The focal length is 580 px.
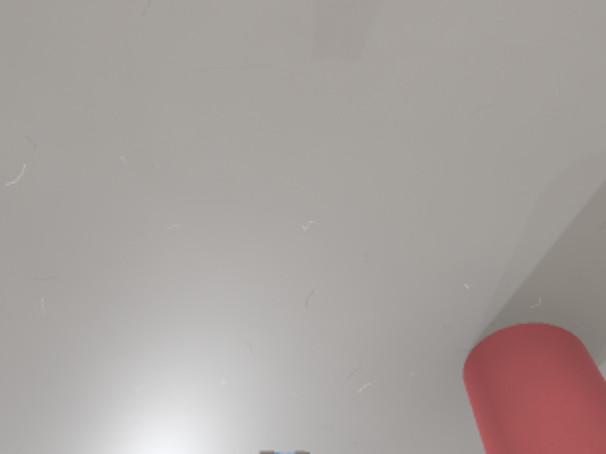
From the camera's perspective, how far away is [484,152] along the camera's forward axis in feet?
0.56

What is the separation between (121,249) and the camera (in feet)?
0.63

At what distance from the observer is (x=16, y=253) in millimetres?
193

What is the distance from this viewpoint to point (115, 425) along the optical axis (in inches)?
9.25

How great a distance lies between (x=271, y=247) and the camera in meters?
0.19

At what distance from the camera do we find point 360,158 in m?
0.17

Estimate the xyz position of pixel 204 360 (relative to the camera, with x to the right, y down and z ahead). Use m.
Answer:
(-0.036, 0.048, 0.216)

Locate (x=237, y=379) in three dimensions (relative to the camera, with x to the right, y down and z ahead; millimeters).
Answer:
(-25, 56, 221)

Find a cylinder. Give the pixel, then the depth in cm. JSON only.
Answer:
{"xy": [561, 445], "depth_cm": 16.4}

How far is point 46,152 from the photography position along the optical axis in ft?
0.57

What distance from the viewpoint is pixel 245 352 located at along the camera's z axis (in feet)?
0.70
